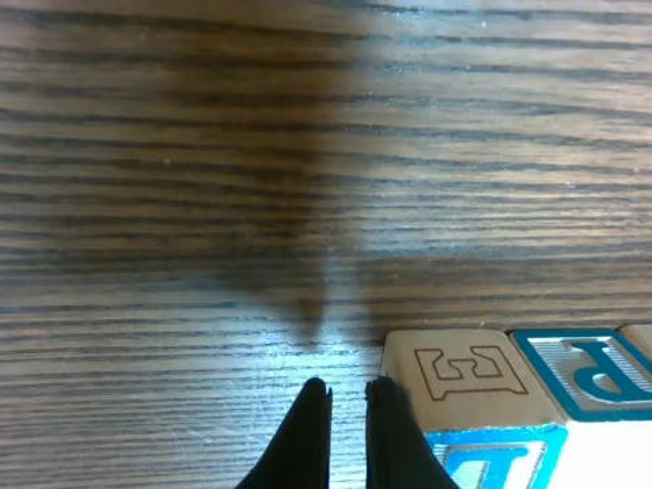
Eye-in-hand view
Report the depth value at the surface at 163,64. Measure in cm.
Answer: Approx. 7.7 centimetres
Report the depth value at the surface at 542,204. Measure in cm.
Answer: Approx. 9.3 centimetres
Report the depth value at the surface at 454,65. Measure in cm.
Answer: Approx. 8.0 centimetres
Report the depth value at the surface at 179,162. Measure in cm.
Answer: Approx. 8.5 centimetres
Report the depth value at the surface at 18,26. Measure in cm.
Answer: Approx. 7.3 centimetres
Report the depth value at the surface at 11,63. Measure in cm.
Answer: Approx. 7.6 centimetres
What's the distance from my viewpoint to the surface at 368,156? Measure in cm.
Answer: Approx. 8.6 centimetres
